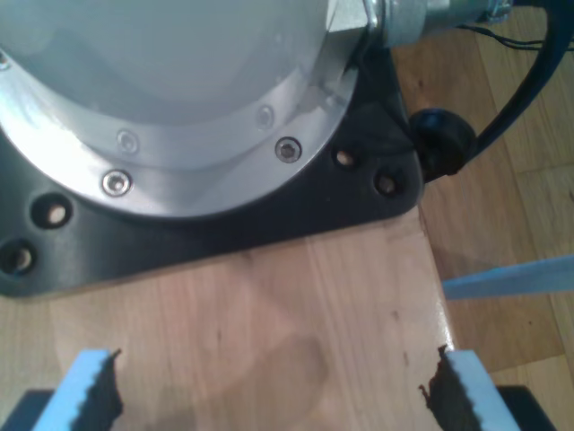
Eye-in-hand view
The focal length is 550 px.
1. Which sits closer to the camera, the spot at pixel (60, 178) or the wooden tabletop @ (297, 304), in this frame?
spot at pixel (60, 178)
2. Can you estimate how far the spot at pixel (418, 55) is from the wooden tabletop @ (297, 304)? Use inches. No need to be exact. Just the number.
39
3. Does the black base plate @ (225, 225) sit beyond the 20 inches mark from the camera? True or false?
False.
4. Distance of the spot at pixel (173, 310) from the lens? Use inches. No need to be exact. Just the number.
7
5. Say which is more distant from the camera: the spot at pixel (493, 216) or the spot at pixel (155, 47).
spot at pixel (493, 216)
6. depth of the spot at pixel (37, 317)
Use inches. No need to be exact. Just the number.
7
